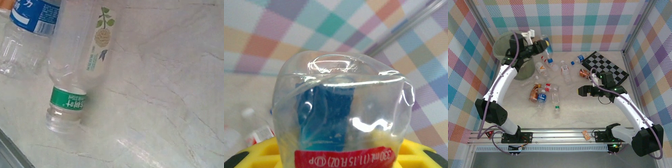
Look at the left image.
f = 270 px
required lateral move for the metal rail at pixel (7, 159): left
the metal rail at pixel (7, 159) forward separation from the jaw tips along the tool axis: 0.235 meters
